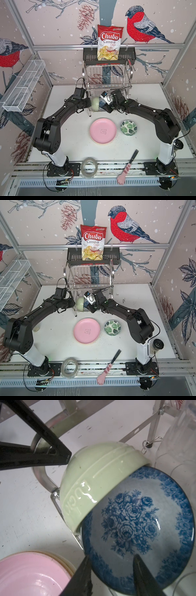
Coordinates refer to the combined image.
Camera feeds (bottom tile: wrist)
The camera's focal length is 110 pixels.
Does the direction the gripper faces take it within 30 millimeters of the pale green bowl @ 96,473?
Options: Yes | No
Answer: No
Q: fingertip offset to the blue-patterned bowl @ 139,518 in gripper frame?
Options: left: 36 millimeters / up: 1 millimeter / forward: 51 millimeters | right: 36 millimeters / up: 1 millimeter / forward: 51 millimeters
Answer: right: 36 millimeters / up: 1 millimeter / forward: 51 millimeters
How far away along the pointing direction is the pale green bowl @ 96,473 from the gripper fingertips?
Options: 28 millimeters | 50 millimeters
Answer: 28 millimeters
